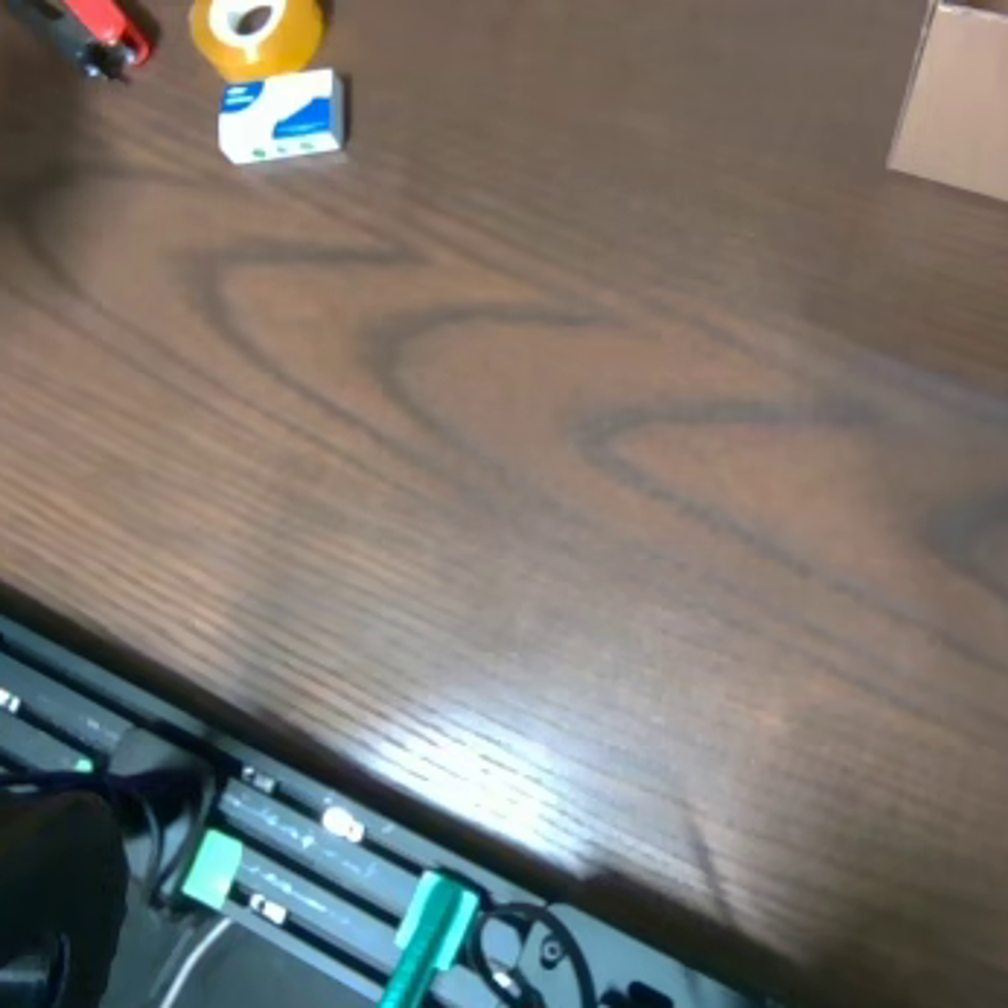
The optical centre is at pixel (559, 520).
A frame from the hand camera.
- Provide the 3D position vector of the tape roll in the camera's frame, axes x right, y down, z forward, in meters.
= (-0.134, -0.203, 0.413)
